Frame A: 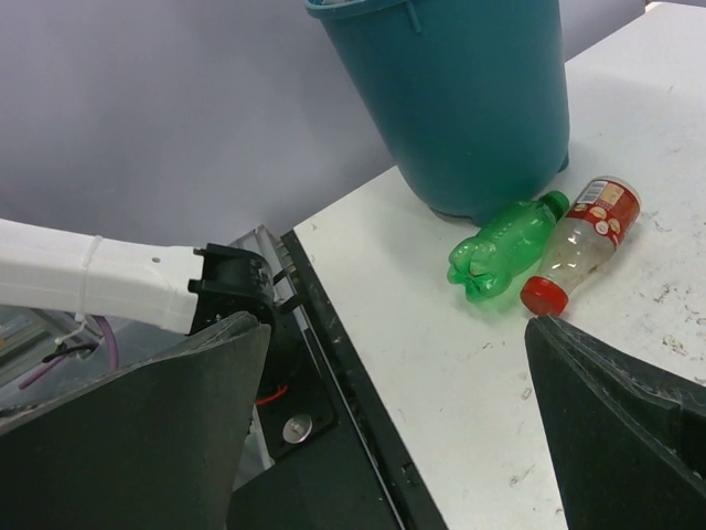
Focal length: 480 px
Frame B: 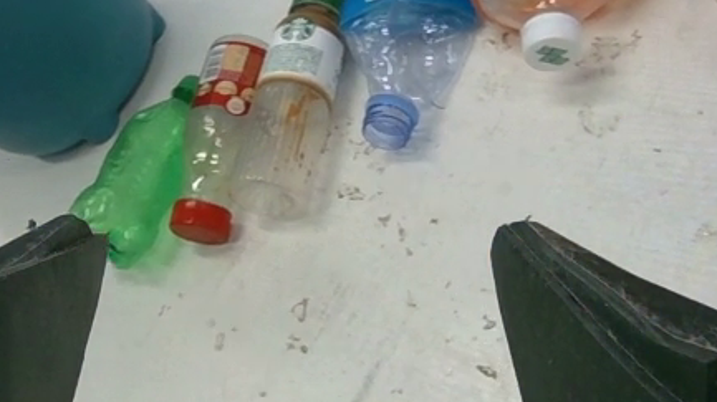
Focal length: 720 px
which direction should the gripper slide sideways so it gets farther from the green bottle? right
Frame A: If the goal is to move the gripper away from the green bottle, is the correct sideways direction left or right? left
